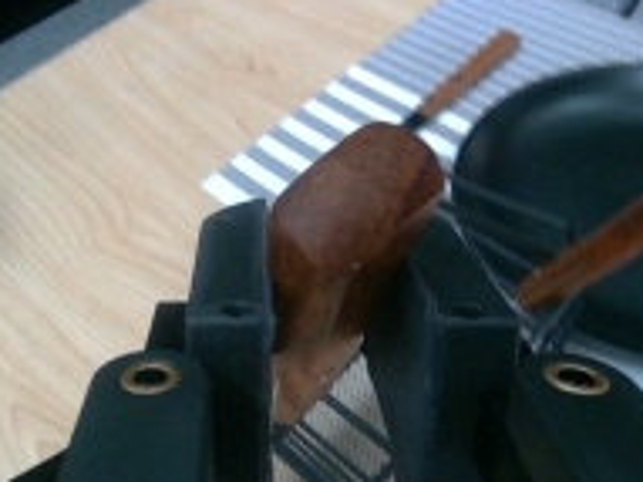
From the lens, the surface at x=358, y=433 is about 352mm away.
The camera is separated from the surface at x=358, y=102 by 504mm.
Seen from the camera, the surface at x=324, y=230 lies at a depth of 85mm.
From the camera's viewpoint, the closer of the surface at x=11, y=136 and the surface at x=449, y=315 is the surface at x=449, y=315.
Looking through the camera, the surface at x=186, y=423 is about 63mm away.
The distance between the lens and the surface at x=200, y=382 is 69mm.
